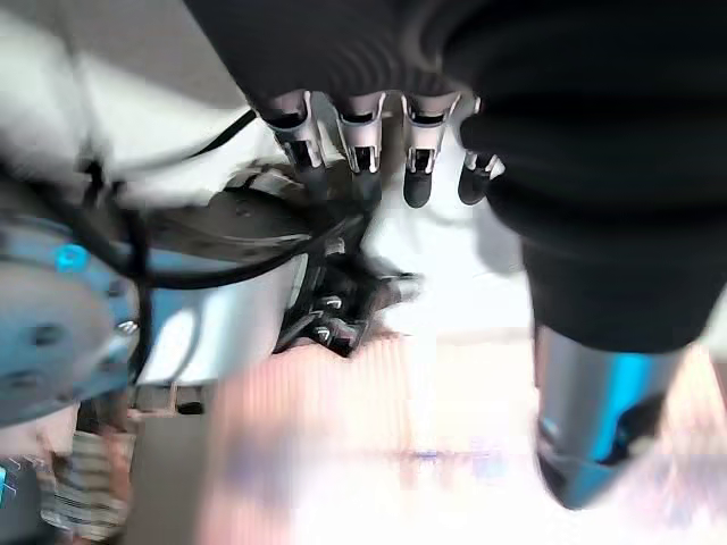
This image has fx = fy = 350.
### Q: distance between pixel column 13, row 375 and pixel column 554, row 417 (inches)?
Close to 7.8 in.

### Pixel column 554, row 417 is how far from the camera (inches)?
I'd estimate 3.3 in.

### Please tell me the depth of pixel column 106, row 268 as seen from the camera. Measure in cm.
Looks like 16.4 cm.

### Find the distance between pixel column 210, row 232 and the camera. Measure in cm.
About 20.2 cm.

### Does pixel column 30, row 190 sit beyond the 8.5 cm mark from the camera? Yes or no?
yes

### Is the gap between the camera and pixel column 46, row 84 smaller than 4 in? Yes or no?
no

